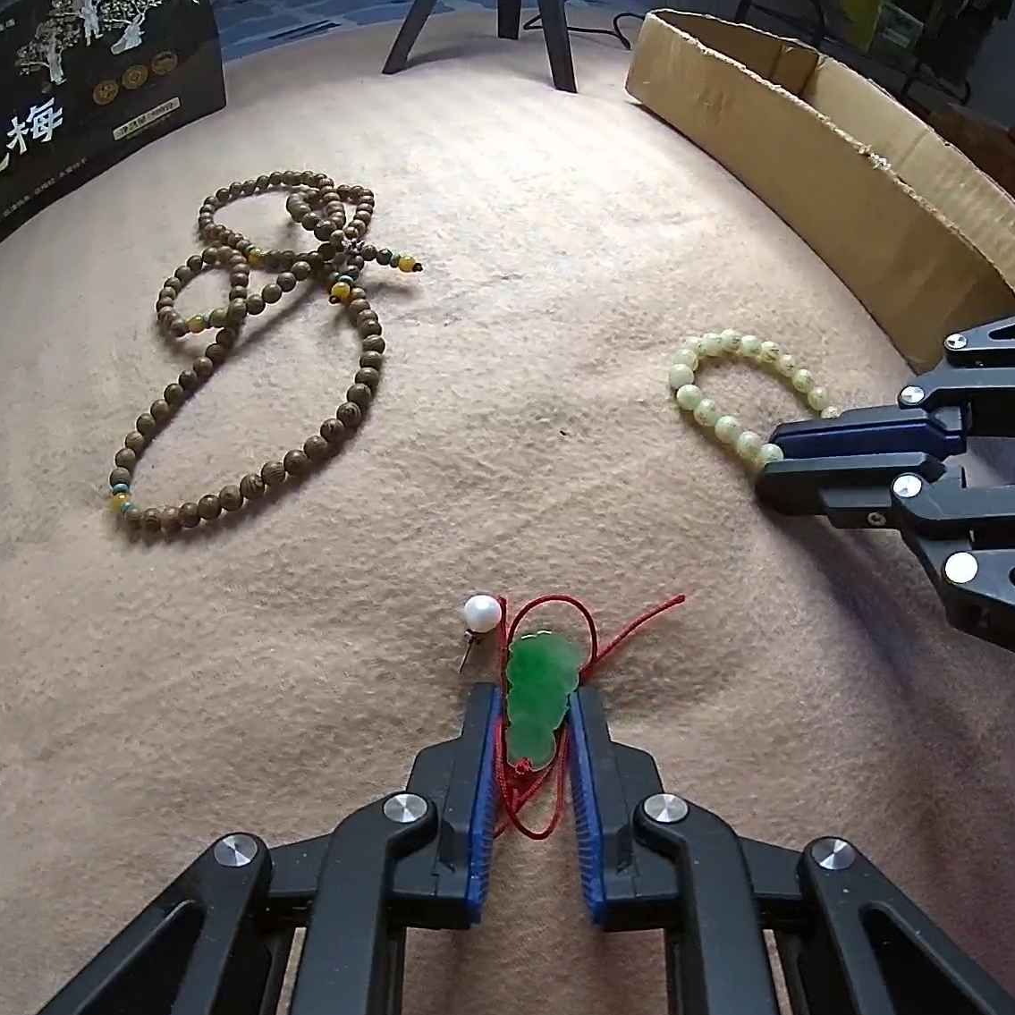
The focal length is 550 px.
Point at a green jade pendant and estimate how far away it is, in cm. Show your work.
Location: (540, 670)
Endpoints: (526, 758), (550, 632)
Apparent size = sqrt((550 - 526)**2 + (758 - 632)**2) = 128 px
Real size ~ 2.9 cm
Depth = focal length * real size / apparent size = 550 * 2.9 / 128 = 12.5 cm
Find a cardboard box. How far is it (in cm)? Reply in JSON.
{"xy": [928, 242], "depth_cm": 13.6}
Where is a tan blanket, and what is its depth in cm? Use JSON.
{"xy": [292, 682], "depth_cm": 11.6}
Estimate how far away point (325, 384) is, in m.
0.144
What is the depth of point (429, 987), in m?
0.095
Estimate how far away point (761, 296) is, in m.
0.178
